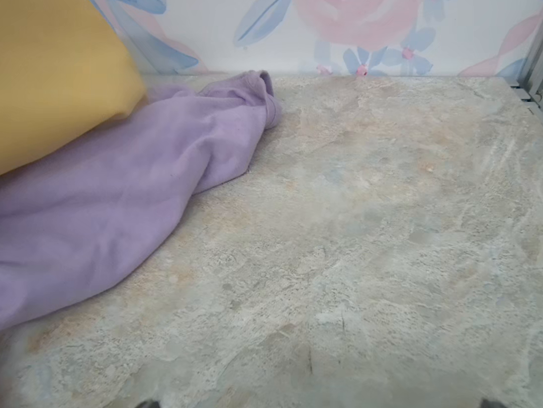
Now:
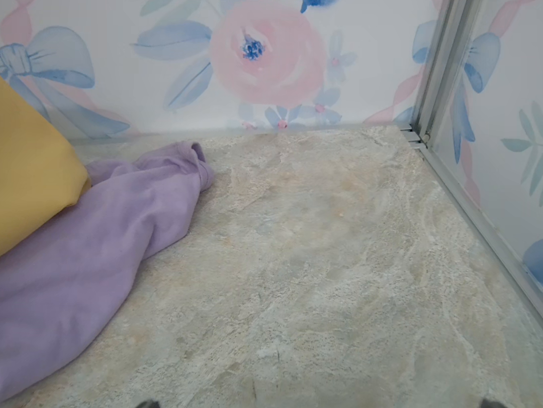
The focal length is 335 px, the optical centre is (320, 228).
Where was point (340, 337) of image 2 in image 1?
[424, 314]
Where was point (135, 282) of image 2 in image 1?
[185, 216]
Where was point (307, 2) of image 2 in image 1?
out of view
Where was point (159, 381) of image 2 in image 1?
[199, 330]
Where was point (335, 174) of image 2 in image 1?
[424, 124]
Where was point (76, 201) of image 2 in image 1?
[129, 113]
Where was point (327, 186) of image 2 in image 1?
[413, 136]
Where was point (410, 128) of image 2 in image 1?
[517, 85]
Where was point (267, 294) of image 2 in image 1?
[333, 249]
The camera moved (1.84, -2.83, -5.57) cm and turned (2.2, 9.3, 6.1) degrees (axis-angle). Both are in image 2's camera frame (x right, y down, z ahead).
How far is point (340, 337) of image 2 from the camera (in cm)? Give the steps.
In image 1: (424, 314)
Lens distortion: small, but non-square pixels can throw off triangulation
Depth by eye ≈ 25.8 cm
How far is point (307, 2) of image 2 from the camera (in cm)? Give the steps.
In image 1: out of view, so can't triangulate
Depth by eye ≈ 39.1 cm
